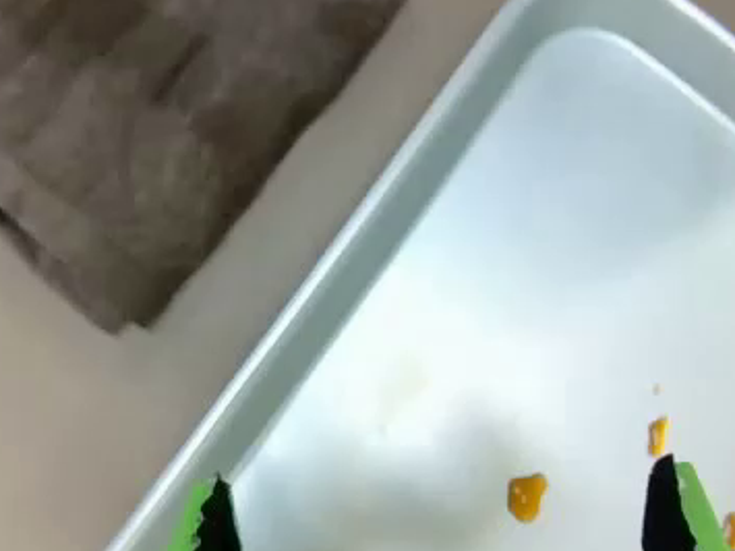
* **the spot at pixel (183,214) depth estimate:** 237 millimeters
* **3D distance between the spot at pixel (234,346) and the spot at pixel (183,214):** 46 millimeters
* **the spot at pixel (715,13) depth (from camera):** 278 millimeters
